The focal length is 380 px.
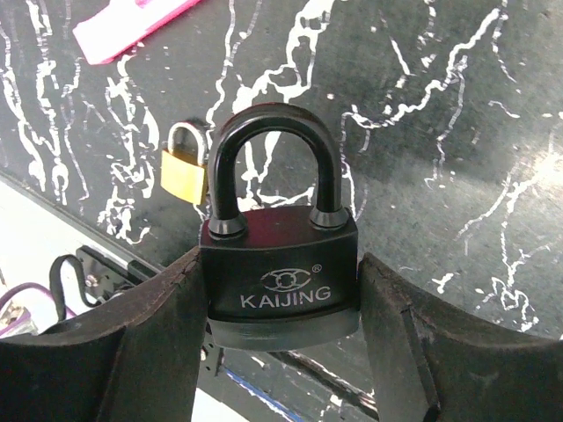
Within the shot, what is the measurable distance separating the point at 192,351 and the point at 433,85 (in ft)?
0.505

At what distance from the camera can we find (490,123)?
6.76 inches

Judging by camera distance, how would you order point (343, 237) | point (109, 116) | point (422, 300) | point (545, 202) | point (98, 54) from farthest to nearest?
point (109, 116) → point (98, 54) → point (545, 202) → point (343, 237) → point (422, 300)

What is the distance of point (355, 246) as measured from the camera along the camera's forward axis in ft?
0.420

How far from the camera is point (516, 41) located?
0.154 m

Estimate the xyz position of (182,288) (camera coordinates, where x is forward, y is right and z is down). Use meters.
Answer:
(0.109, -0.028, 0.022)

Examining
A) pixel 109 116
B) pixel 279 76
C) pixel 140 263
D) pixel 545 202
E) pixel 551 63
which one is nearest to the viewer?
pixel 551 63

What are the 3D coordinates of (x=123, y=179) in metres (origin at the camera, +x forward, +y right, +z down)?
(0.329, -0.135, -0.027)

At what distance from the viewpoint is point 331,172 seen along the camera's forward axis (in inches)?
4.63

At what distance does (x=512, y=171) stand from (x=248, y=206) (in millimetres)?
162

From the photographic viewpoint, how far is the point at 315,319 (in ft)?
0.426

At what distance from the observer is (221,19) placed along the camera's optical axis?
0.711 ft

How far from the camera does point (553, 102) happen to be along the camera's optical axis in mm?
156

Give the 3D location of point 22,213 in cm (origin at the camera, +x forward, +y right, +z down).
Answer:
(46.3, -31.3, 0.3)

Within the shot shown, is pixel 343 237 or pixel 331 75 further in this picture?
pixel 331 75

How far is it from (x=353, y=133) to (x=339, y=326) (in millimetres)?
112

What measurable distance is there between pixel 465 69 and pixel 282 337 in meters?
0.139

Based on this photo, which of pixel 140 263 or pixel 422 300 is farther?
pixel 140 263

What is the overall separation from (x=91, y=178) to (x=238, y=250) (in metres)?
0.288

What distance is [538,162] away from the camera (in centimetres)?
16.8

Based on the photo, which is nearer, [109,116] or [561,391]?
[561,391]

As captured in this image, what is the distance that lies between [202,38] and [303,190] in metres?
0.110

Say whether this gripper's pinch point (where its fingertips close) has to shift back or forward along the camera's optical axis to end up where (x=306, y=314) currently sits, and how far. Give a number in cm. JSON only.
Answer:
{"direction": "back", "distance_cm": 1.8}

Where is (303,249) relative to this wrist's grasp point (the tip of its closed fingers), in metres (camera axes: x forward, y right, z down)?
(-0.028, 0.006, -0.007)

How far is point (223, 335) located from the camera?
13.4cm

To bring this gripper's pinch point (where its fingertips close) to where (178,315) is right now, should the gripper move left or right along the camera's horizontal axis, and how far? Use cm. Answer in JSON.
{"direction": "left", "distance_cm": 3.0}

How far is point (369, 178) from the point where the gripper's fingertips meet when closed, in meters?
0.089
